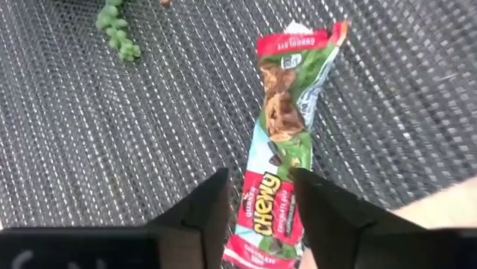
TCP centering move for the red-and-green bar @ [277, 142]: Right 1 centimeter; up 1 centimeter.
